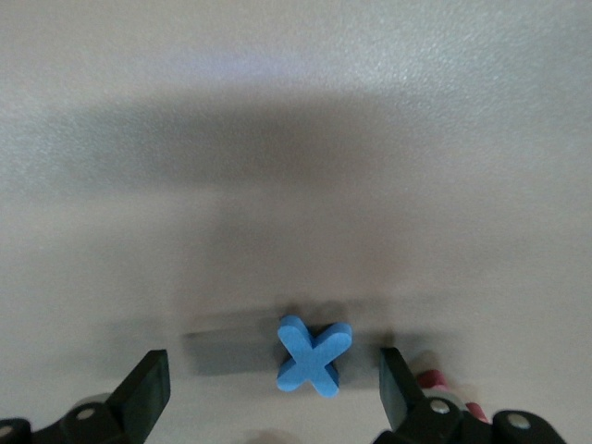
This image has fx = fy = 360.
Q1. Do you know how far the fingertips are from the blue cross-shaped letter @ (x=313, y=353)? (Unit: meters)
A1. 0.032m

